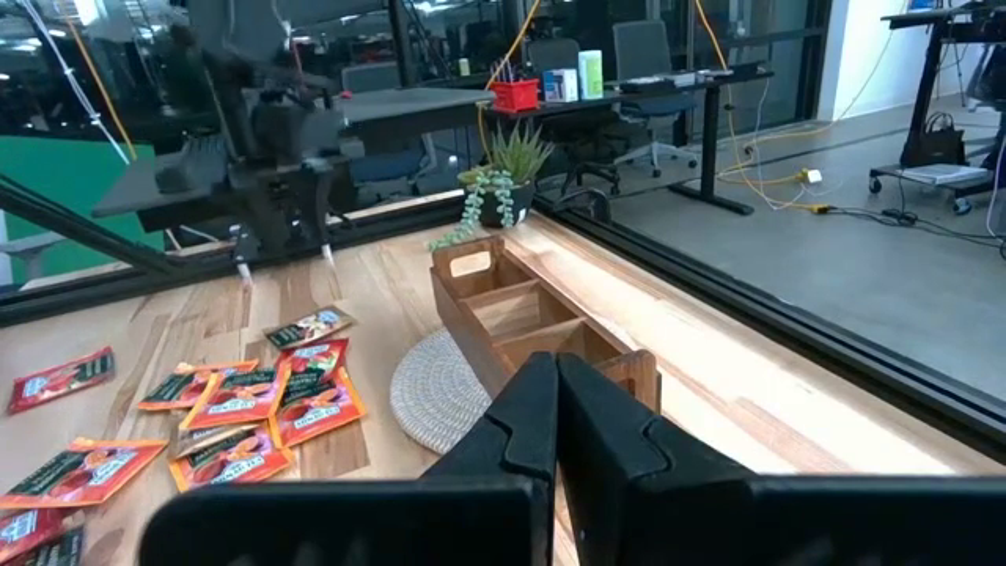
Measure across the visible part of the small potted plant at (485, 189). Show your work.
Physical size ≈ 10.9 cm
Endpoints: (457, 178), (528, 207)
Apparent size = sqrt((528 - 457)^2 + (207 - 178)^2) = 77 px
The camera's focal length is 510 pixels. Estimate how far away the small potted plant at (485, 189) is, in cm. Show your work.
Distance = focal length * physical size / apparent size = 510 * 10.9 / 77 = 72.2 cm
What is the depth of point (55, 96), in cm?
245.5
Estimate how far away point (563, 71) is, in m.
2.471
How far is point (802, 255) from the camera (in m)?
2.500
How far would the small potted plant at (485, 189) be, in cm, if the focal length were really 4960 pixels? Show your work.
Distance = focal length * physical size / apparent size = 4960 * 10.9 / 77 = 702.1 cm
